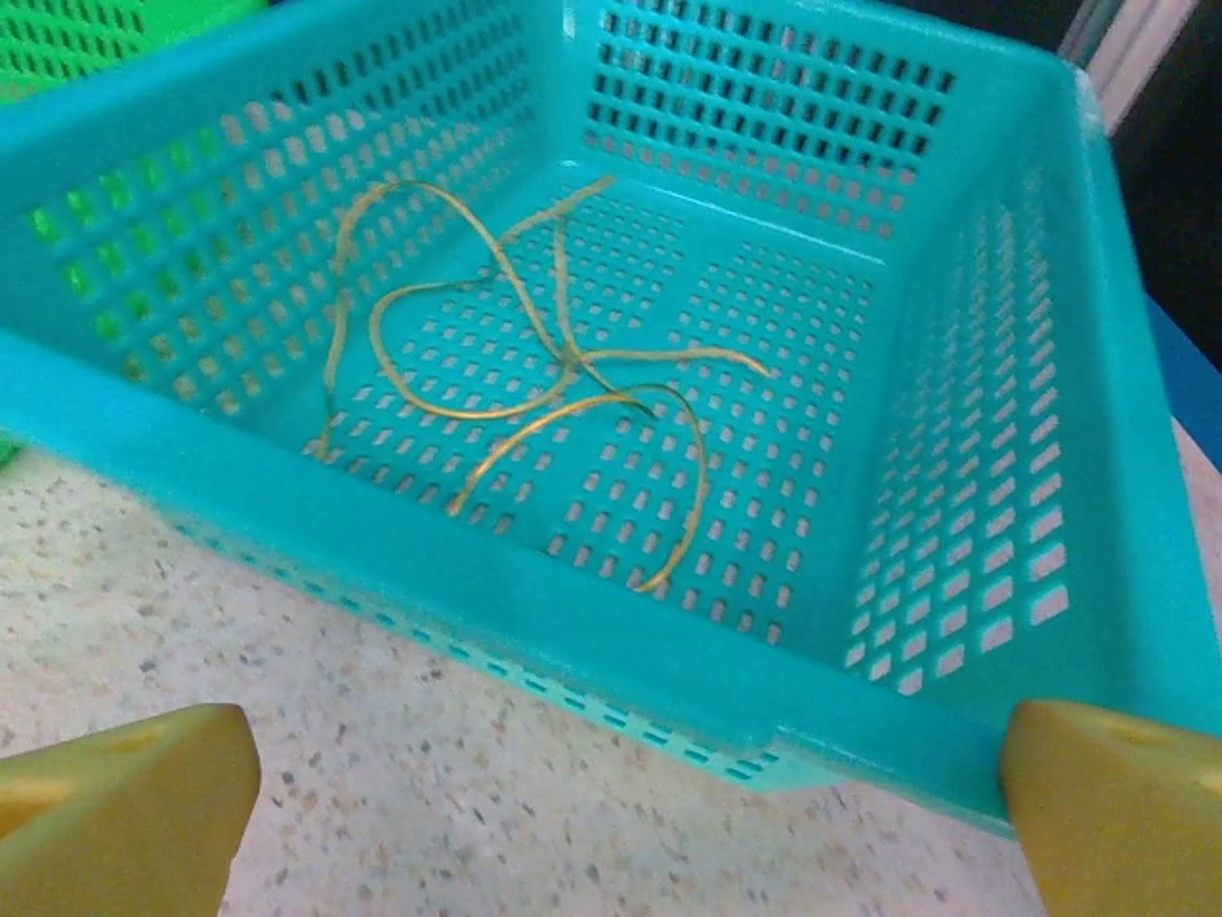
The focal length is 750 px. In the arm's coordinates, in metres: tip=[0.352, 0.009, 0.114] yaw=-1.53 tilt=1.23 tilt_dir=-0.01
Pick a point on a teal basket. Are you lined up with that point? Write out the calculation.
Teal basket: at (571, 612)
Where the gripper would land if lowered straight down: below the picture
Gap right in the picture ≈ -0.007 m
Gap up in the picture ≈ 0.022 m
Picture right, in the arm's axes = (cos(yaw), sin(yaw)) = (cos(-1.53), sin(-1.53)) = (0.041, -0.999)
Picture up, in the arm's axes = (-sin(yaw), cos(yaw)) = (0.999, 0.041)
Move = gap right * picture right + gap up * picture up = -0.007 * (0.041, -0.999) + 0.022 * (0.999, 0.041) = (0.022, 0.008) m
Goal = tip + move = (0.352, 0.009) + (0.022, 0.008) = (0.374, 0.017) m
Length of the move = sqrt(0.022^2 + 0.008^2) = 0.023 m
Lined up (within 0.02 m)? 0.023 >= 0.02, so no
